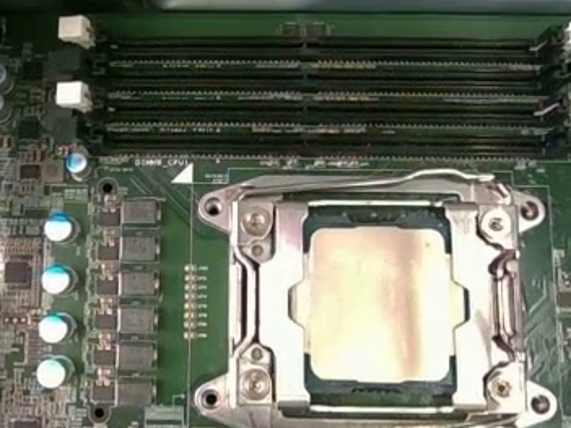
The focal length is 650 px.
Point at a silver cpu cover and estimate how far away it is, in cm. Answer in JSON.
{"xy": [374, 285], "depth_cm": 18.1}
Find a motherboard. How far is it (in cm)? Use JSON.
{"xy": [199, 231], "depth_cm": 19.2}
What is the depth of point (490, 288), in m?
0.182
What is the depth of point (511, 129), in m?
0.194
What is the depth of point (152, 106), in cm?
19.5
